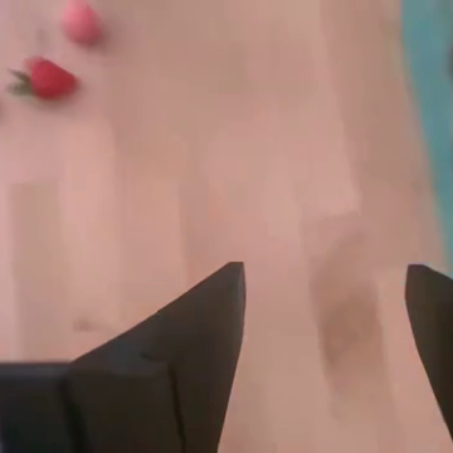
Does the red strawberry near [49, 82] surpass 60 mm in width? True or false? Answer: False
